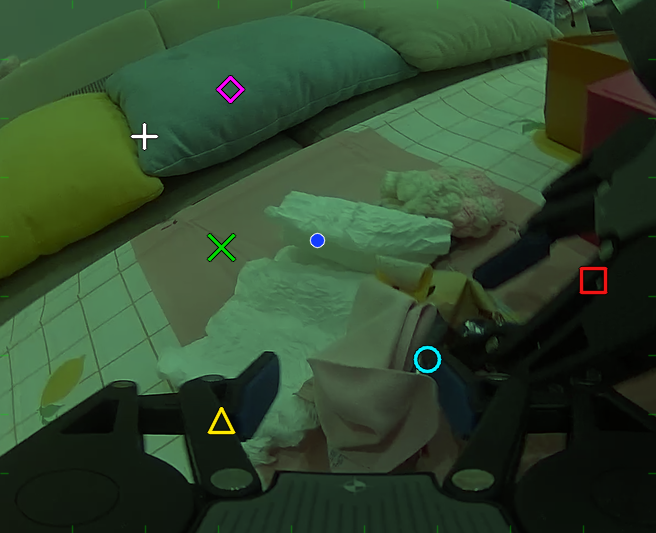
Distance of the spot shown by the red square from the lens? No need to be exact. 12 cm.
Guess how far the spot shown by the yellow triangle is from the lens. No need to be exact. 8 cm.
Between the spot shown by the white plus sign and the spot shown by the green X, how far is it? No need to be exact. 20 cm.
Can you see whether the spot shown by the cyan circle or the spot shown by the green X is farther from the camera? The spot shown by the green X.
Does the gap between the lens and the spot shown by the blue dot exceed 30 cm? No.
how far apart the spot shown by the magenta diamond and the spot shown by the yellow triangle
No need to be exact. 47 cm.
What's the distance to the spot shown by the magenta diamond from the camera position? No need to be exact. 47 cm.
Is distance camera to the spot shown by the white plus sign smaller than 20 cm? No.
